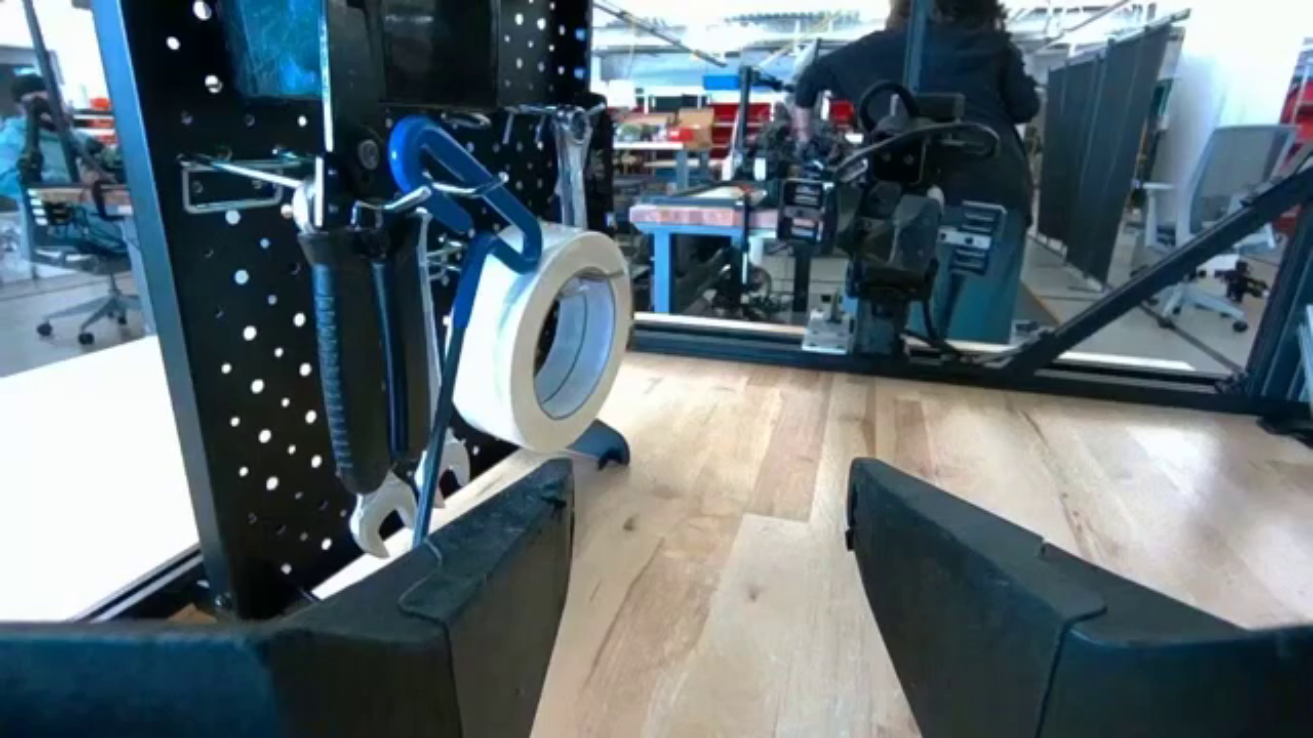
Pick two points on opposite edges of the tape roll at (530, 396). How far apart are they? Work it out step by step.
True size ≈ 10.7 cm
Edge pixels: (520, 444), (574, 228)
Size in pixels = √((574 − 520)² + (444 − 228)²) = 223 px
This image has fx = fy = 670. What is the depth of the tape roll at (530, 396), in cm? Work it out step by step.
Distance from the camera = focal length × true size / size in pixels = 670 × 10.7 / 223 = 32.1 cm
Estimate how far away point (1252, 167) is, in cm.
358.7
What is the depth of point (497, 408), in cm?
30.6
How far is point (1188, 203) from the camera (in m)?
3.719
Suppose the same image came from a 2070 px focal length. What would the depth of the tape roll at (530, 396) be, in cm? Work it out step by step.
Distance from the camera = focal length × true size / size in pixels = 2070 × 10.7 / 223 = 99.3 cm
